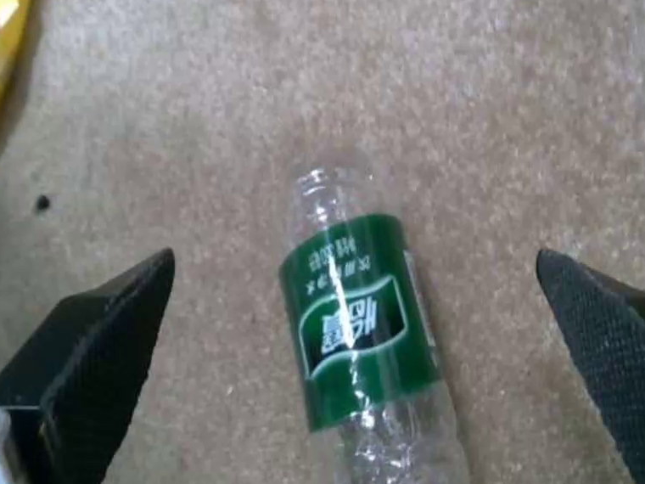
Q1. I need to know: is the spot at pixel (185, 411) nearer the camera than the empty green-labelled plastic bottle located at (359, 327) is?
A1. No

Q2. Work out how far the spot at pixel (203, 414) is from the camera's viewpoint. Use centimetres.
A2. 22.8

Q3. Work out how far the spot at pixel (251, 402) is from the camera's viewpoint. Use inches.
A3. 8.8

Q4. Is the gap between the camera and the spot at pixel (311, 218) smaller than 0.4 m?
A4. Yes

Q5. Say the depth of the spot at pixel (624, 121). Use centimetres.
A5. 21.7

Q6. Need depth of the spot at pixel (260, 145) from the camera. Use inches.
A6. 10.5

